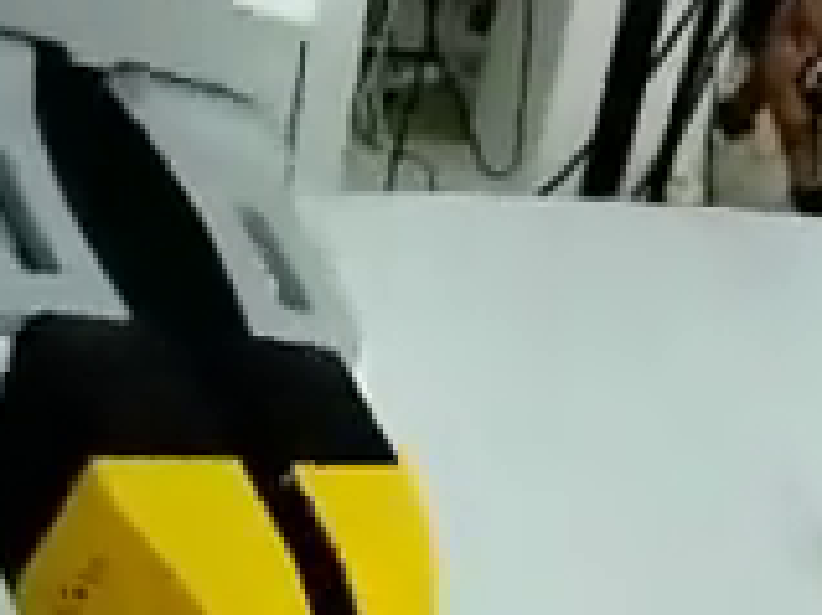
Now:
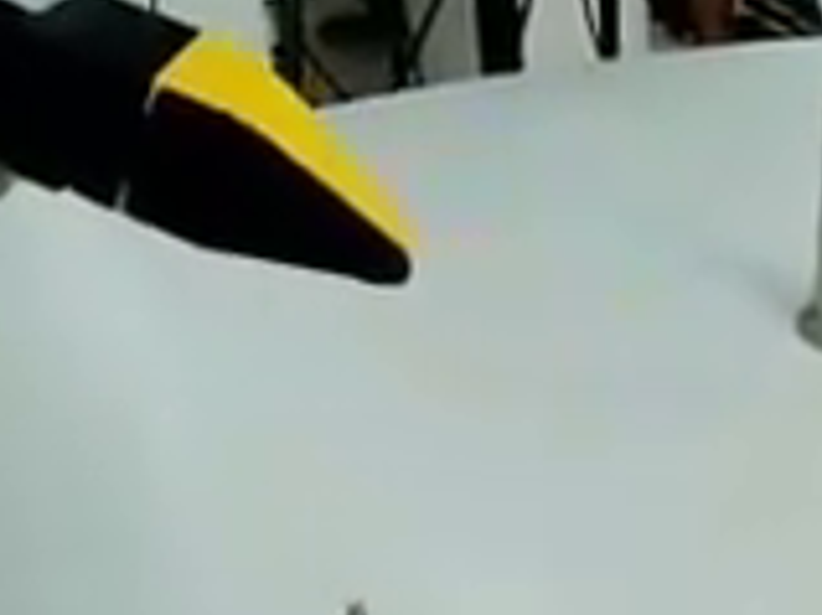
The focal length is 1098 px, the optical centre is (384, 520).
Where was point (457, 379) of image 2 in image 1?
[598, 568]
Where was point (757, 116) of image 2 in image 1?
out of view
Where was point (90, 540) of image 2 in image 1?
out of view
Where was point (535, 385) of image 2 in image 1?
[650, 589]
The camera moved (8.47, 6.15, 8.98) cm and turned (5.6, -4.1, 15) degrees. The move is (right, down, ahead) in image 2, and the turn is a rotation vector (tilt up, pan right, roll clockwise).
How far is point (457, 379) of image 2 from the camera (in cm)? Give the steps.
Same point in image 1: (598, 568)
Lens distortion: small
Without the rotation = (598, 568) rotated by (-5.6, 4.1, -15) degrees = (701, 608)
Parallax in x = 701 - 457 = 244 px
Pixels from centre = 701 - 384 = 317 px
Depth = (focal length * move right - pixels from centre * move ahead) / parallax = (1098 * 8.47 - 317 * 8.98) / 244 = (9300.06 - 2846.66) / 244 = 6453.4 / 244 = 26.4 cm
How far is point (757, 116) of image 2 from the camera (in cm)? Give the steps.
Same point in image 1: out of view, so can't triangulate
Depth by eye ≈ 43.2 cm
